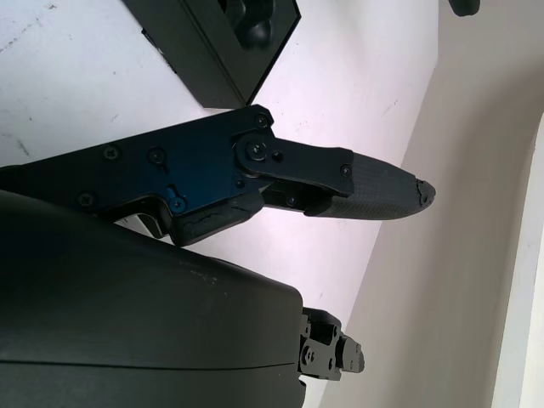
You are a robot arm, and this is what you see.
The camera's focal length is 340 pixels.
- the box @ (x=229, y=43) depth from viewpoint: 6.9 in
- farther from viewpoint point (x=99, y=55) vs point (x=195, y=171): Point (x=99, y=55)
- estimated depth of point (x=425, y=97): 33.7 in
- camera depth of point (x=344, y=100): 16.3 in
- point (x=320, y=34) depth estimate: 13.0 in
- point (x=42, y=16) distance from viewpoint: 5.5 in
